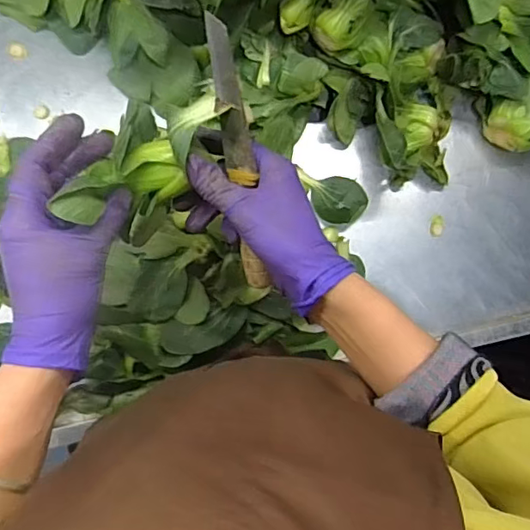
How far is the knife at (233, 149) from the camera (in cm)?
38.4
